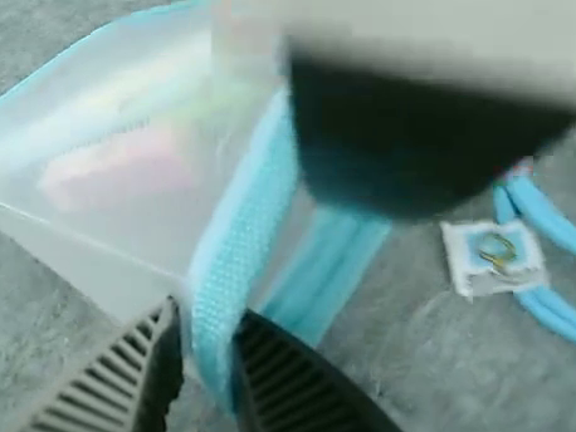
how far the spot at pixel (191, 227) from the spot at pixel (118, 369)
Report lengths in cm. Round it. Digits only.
11
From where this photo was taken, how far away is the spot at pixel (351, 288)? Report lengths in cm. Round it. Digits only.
19
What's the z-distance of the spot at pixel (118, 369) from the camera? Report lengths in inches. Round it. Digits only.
4
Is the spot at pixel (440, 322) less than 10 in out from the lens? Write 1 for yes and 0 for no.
1
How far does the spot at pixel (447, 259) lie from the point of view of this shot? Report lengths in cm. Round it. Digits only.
20
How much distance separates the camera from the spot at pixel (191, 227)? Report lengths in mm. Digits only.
207
